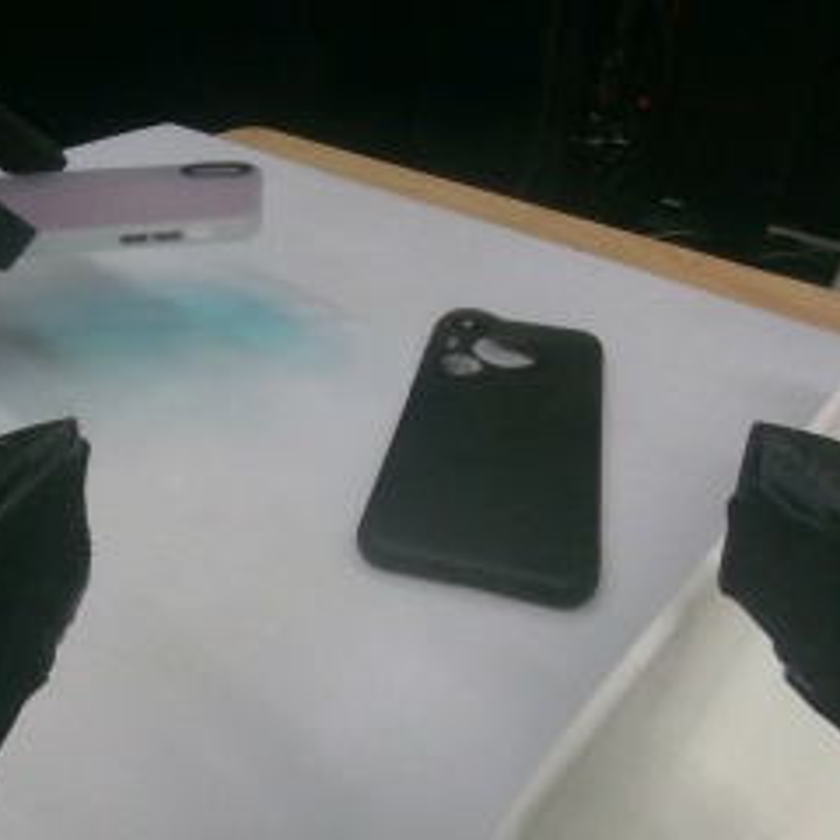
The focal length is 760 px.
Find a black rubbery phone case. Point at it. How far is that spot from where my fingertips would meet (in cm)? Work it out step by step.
Where the fingertips would meet: at (387, 462), depth ≈ 11.2 cm
Black rubbery phone case: at (481, 516), depth ≈ 25.5 cm
Forward = object depth - fingertip depth = 25.5 - 11.2 = 14.3 cm
Right of the fingertips ≈ 4.3 cm
Down from the fingertips ≈ 2.6 cm
Distance = √(forward² + right² + down²) = √(14.3² + 4.3² + 2.6²) = 15.2 cm
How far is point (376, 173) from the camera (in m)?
0.616
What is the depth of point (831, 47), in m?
1.358
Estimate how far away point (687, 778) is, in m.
0.188
